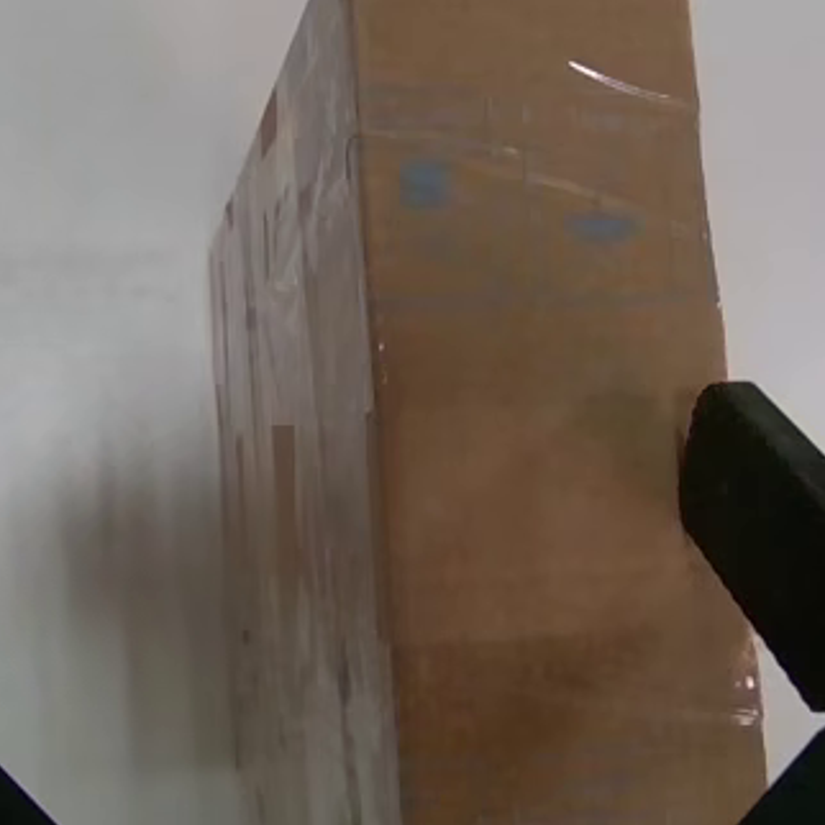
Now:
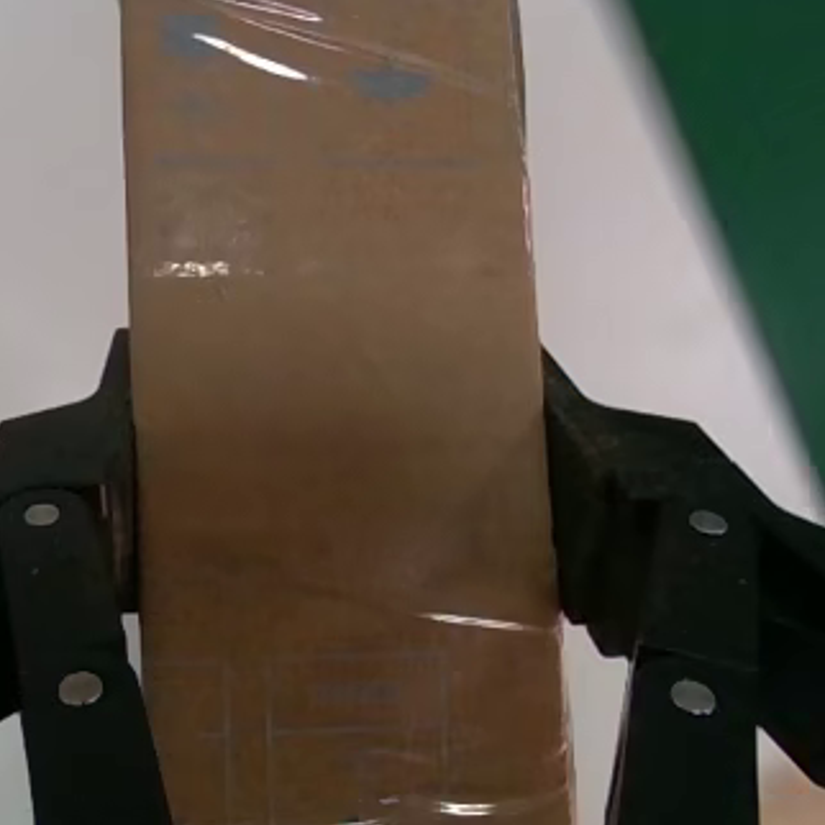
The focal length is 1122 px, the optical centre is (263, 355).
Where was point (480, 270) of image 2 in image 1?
moved
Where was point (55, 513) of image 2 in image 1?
on the gripper
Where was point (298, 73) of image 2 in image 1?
moved
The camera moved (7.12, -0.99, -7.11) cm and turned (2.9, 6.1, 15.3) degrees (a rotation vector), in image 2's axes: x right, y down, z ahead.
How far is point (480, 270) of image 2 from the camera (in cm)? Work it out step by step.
Same point in image 1: it moved, so can't triangulate
Estimated depth ≈ 14.5 cm
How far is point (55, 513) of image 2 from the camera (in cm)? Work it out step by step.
Same point in image 1: it moves with the camera, so can't triangulate
Estimated depth ≈ 11.7 cm
